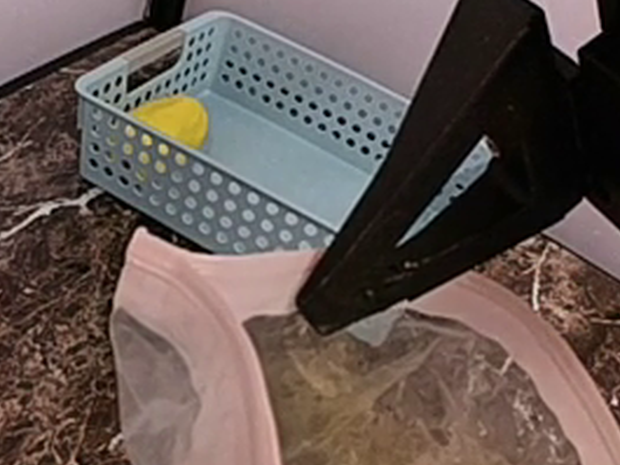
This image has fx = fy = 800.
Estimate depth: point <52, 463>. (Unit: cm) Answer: About 42.0 cm
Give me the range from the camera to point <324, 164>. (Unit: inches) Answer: About 28.1 in
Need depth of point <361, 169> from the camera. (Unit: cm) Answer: About 72.2 cm
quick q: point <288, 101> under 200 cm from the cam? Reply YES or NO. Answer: YES
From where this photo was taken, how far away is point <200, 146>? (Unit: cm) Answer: About 65.1 cm
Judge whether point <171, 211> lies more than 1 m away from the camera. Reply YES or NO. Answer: NO
